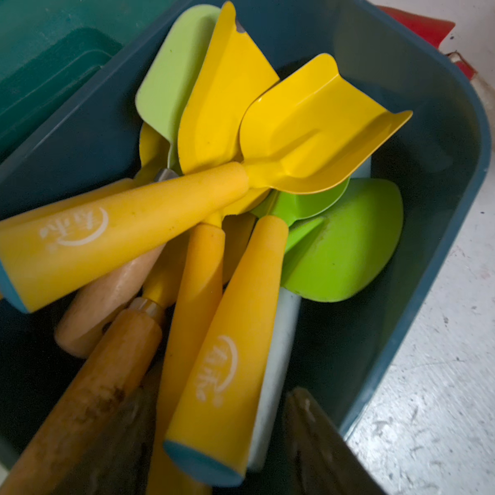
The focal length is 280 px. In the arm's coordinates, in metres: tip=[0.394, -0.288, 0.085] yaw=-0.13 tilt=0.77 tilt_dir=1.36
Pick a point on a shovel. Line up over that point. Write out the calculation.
Shovel: pixel (313, 128)
Spot straight below the gripper: (221, 402)
Gap right in the picture: about 0.057 m
Gap up in the picture: about 0.128 m
Picture right, in the arm's axes = (cos(yaw), sin(yaw)) = (cos(-0.13), sin(-0.13)) = (0.992, -0.130)
Picture up, in the arm's axes = (-sin(yaw), cos(yaw)) = (0.130, 0.992)
Move = gap right * picture right + gap up * picture up = 0.057 * (0.992, -0.130) + 0.128 * (0.130, 0.992) = (0.073, 0.120) m
Goal = tip + move = (0.394, -0.288) + (0.073, 0.120) = (0.467, -0.168) m
Distance to move = sqrt(0.073^2 + 0.120^2) = 0.140 m
Lined up before the move (within 0.02 m)? 0.140 >= 0.02, so no
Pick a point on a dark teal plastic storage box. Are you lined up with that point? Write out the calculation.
Dark teal plastic storage box: pixel (0, 368)
Spot straight below the gripper: (221, 402)
Gap right in the picture: about -0.089 m
Gap up in the picture: about 0.010 m
Picture right, in the arm's axes = (cos(yaw), sin(yaw)) = (cos(-0.13), sin(-0.13)) = (0.992, -0.130)
Picture up, in the arm's axes = (-sin(yaw), cos(yaw)) = (0.130, 0.992)
Move = gap right * picture right + gap up * picture up = -0.089 * (0.992, -0.130) + 0.010 * (0.130, 0.992) = (-0.087, 0.021) m
Goal = tip + move = (0.394, -0.288) + (-0.087, 0.021) = (0.307, -0.267) m
Distance to move = sqrt((-0.087)^2 + 0.021^2) = 0.089 m
Lined up (within 0.02 m)? 0.089 >= 0.02, so no
